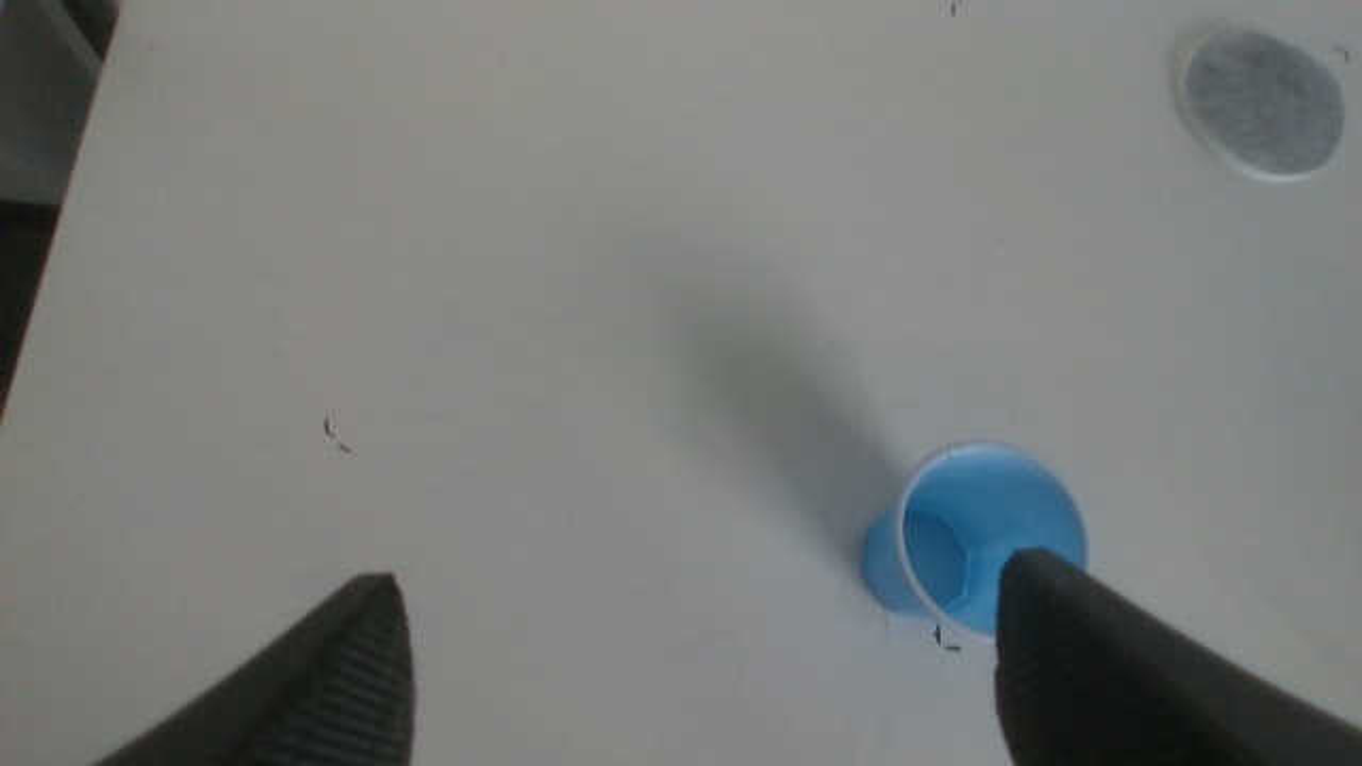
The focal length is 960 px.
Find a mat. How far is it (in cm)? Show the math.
Position in the image: (1263, 98)
Endpoints: (1173, 64), (1338, 141)
Apparent size = √((1338 - 1173)² + (141 - 64)²) = 182 px
Actual size ≈ 9.8 cm
Distance = focal length · actual size / apparent size = 960 · 9.8 / 182 = 51.7 cm
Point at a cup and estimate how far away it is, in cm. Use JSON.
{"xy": [975, 533], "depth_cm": 39.2}
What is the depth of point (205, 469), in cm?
37.4
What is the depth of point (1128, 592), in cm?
41.3
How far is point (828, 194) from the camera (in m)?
0.455
